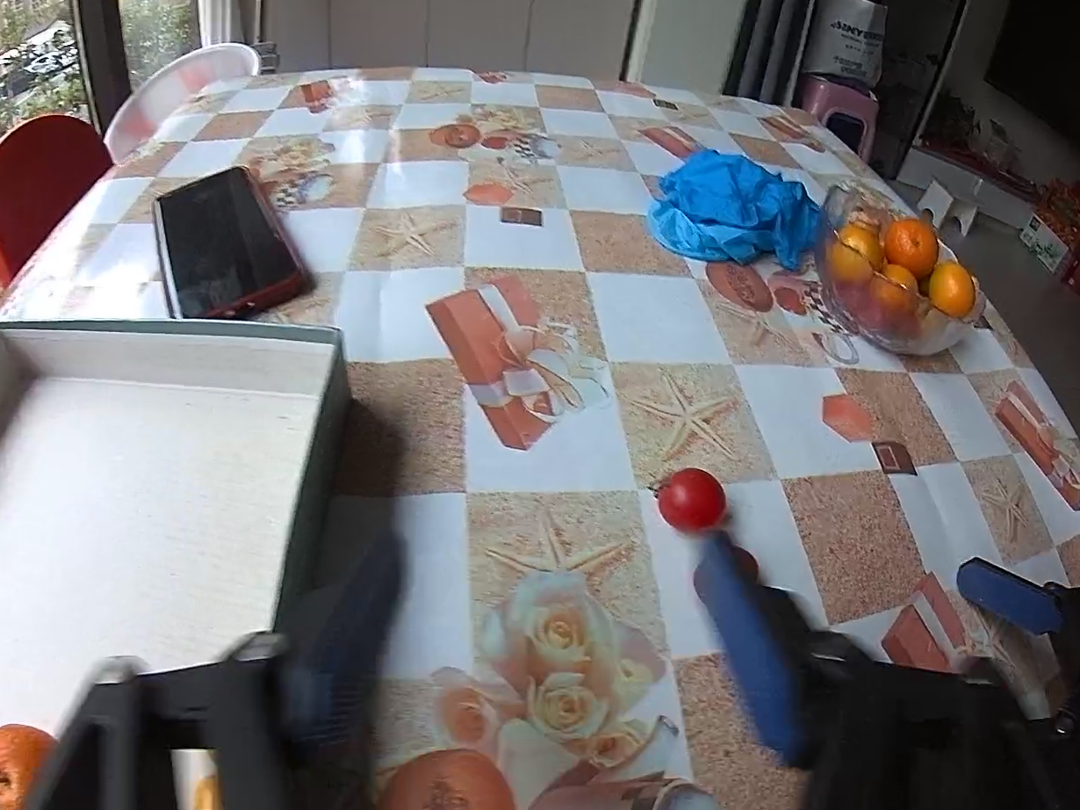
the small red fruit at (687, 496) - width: 2.4 centimetres
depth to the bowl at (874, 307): 26.1 centimetres
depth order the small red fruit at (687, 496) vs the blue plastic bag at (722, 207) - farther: The blue plastic bag
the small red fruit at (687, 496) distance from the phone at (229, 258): 25.5 centimetres
